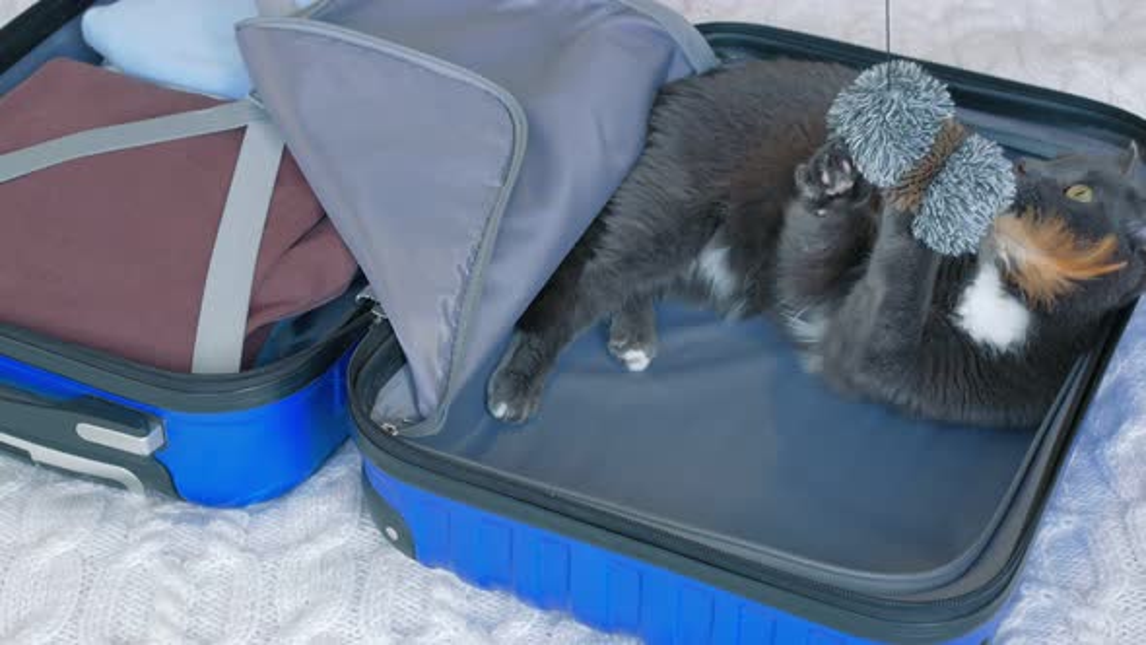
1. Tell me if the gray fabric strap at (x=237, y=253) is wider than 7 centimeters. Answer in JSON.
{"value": false}
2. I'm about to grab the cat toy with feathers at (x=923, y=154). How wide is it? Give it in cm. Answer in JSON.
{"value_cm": 5}
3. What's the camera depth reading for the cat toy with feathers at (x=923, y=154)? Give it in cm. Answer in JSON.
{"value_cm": 100}
